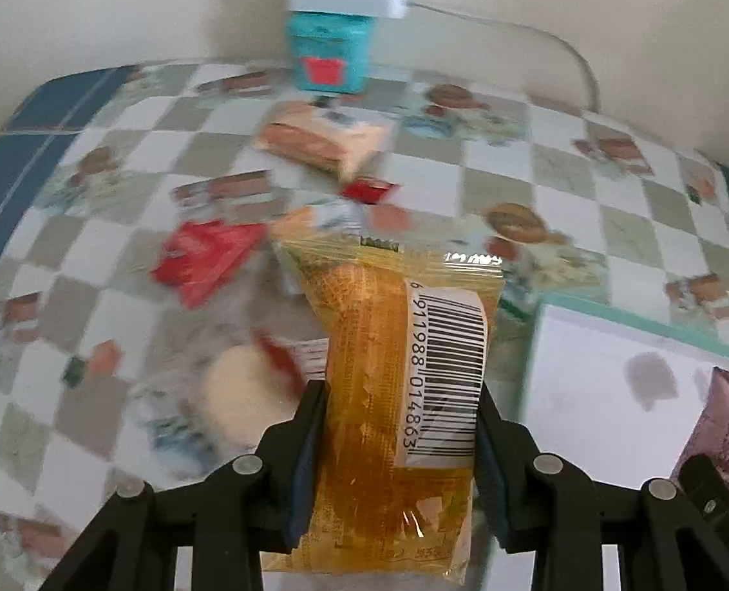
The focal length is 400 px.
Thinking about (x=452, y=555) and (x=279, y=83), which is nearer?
(x=452, y=555)

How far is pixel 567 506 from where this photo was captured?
6.0 cm

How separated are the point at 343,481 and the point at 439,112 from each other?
1.203 ft

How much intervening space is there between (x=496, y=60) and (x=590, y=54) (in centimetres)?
11.0

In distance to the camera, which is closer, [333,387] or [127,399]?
[333,387]

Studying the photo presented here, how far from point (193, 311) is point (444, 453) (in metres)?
0.225

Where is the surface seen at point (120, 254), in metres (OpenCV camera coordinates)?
(-0.206, -0.033, 0.286)

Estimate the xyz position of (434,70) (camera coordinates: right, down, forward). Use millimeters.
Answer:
(76, -259, 397)

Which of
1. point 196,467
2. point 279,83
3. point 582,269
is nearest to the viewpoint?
point 196,467

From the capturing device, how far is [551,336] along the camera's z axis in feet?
0.823

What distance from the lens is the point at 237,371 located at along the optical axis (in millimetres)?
202

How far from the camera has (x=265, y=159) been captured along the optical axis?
33.1 cm

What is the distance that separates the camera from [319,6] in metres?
0.297

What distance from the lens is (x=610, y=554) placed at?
17.6cm

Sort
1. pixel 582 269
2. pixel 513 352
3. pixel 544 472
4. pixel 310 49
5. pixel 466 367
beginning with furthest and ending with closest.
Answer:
pixel 310 49, pixel 582 269, pixel 513 352, pixel 466 367, pixel 544 472

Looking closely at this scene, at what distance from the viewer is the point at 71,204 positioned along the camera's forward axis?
314mm

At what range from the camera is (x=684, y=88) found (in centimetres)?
30.5

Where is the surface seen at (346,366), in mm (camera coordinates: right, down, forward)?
(-4, 17, 95)

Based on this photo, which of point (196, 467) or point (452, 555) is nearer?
point (452, 555)

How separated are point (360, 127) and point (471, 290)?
0.235 m

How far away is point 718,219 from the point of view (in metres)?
0.312

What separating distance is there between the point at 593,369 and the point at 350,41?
0.344 meters

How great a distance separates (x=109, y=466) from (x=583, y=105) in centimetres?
57.8
